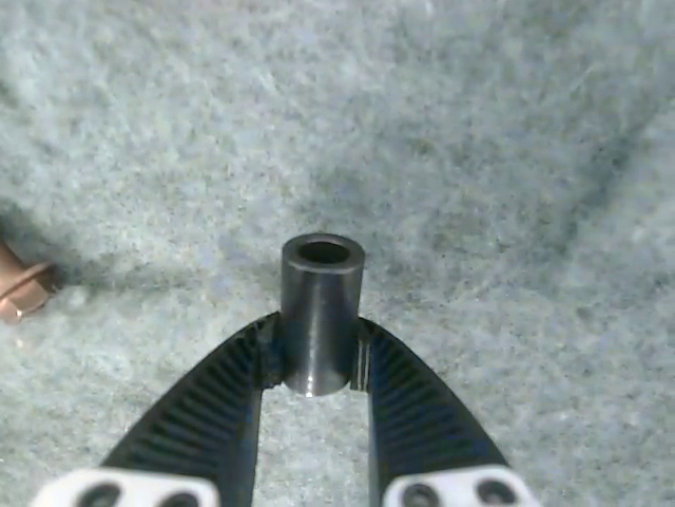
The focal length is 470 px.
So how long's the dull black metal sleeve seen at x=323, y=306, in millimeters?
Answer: 40mm
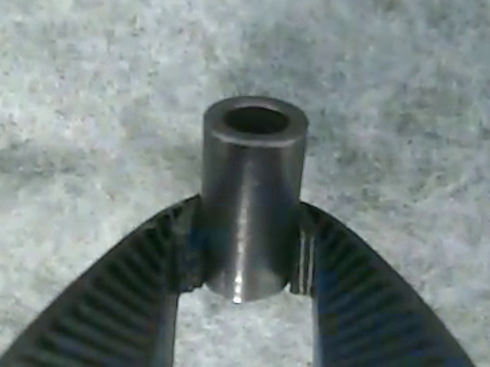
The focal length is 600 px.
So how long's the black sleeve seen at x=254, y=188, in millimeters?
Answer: 39mm
